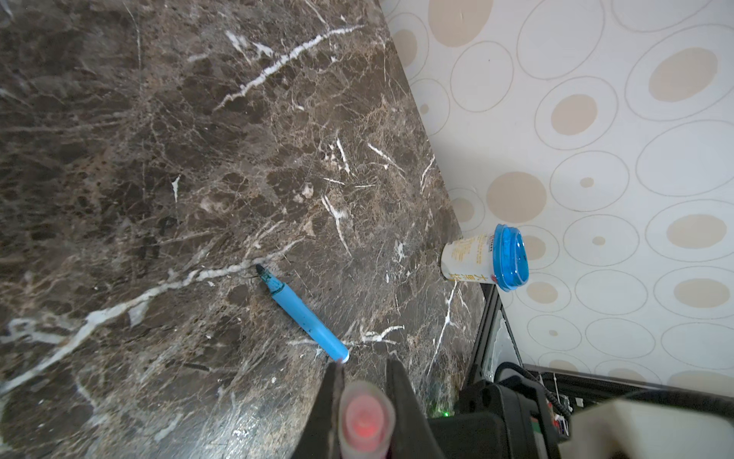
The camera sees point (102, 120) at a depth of 6.1 inches.
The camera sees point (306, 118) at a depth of 10.6 inches.
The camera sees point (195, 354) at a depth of 6.8 inches.
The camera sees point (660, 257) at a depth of 17.3 inches.
